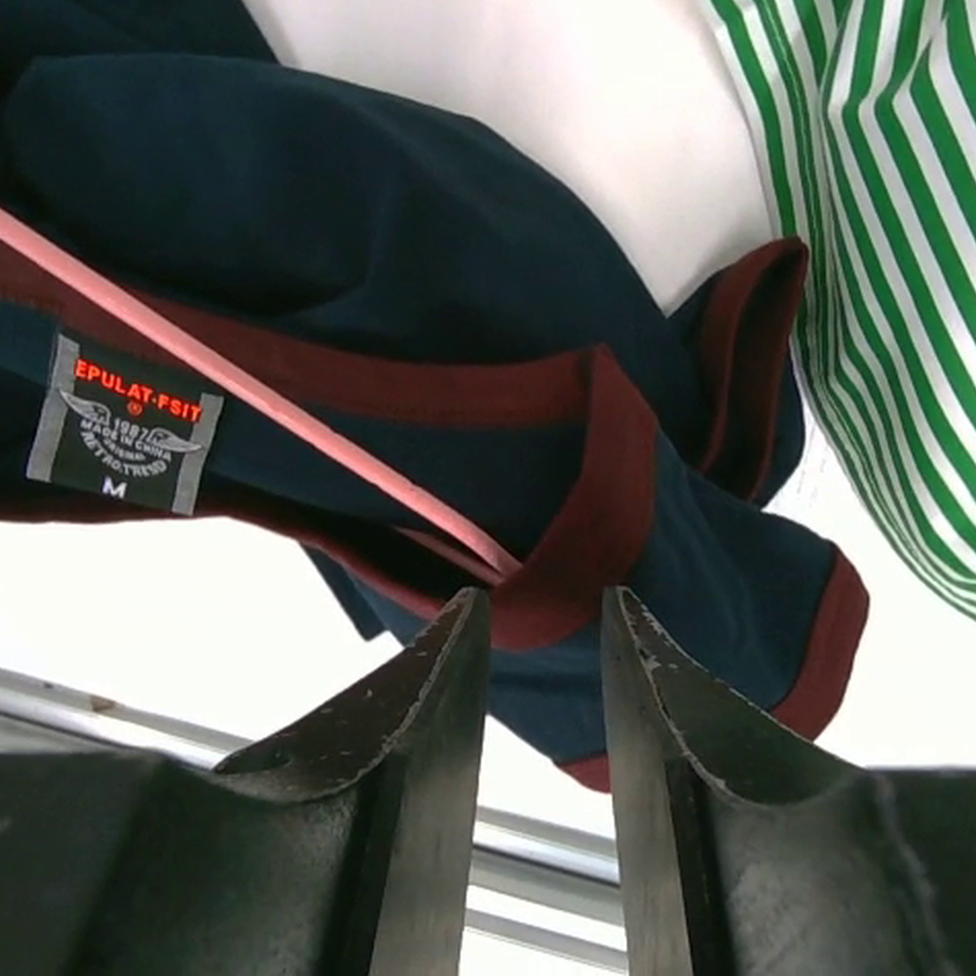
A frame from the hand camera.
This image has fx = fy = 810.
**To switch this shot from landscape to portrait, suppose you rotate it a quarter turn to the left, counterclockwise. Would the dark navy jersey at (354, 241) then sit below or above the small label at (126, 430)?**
Above.

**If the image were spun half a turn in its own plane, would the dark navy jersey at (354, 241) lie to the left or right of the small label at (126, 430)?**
Left.

